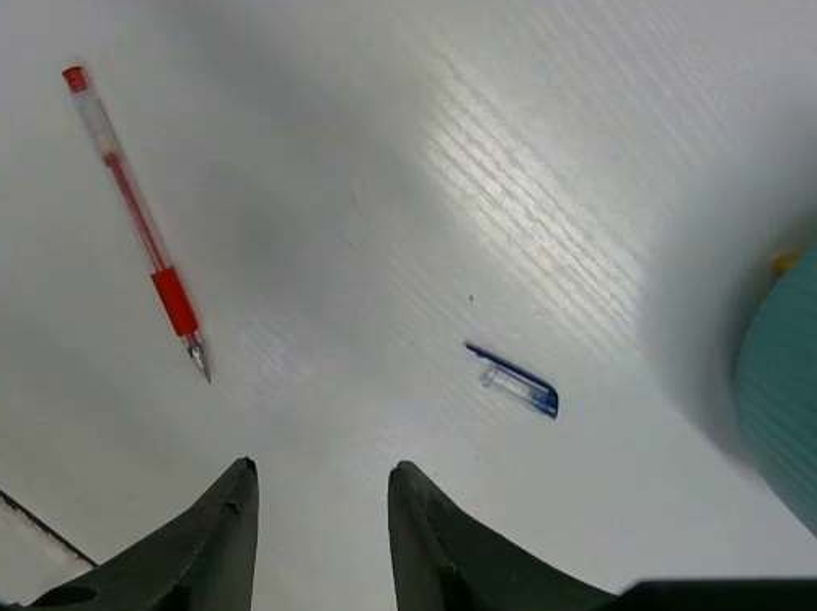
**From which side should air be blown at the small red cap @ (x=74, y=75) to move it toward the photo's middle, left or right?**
left

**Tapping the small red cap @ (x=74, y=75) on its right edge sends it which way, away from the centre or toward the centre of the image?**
away from the centre

